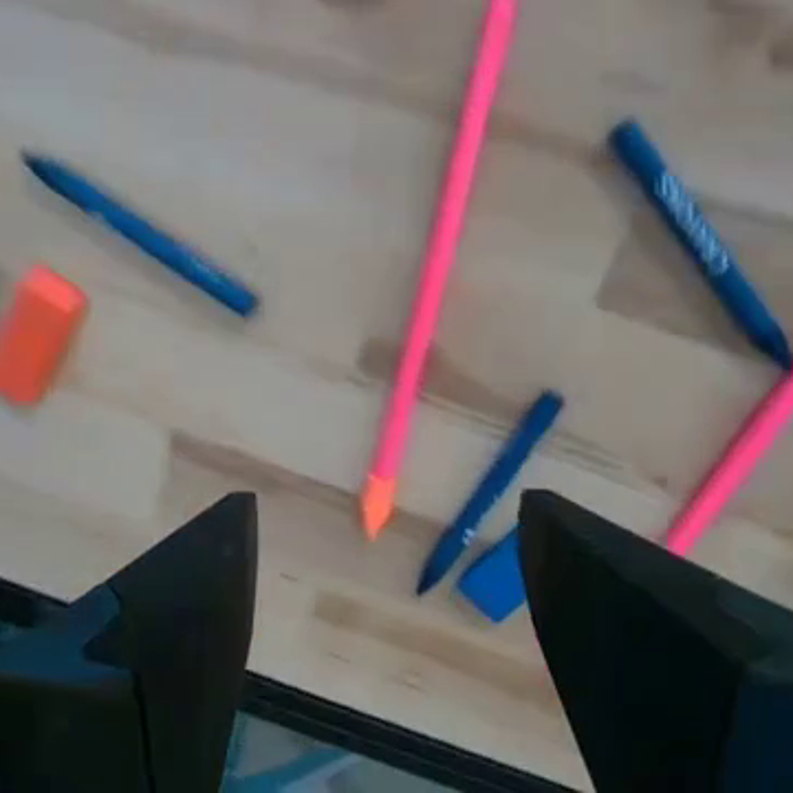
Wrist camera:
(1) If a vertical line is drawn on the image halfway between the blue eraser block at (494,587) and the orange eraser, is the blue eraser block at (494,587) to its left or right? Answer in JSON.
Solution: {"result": "right"}
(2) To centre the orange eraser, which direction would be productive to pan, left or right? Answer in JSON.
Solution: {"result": "left"}
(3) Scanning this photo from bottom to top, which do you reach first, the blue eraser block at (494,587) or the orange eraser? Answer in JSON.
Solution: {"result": "the blue eraser block"}
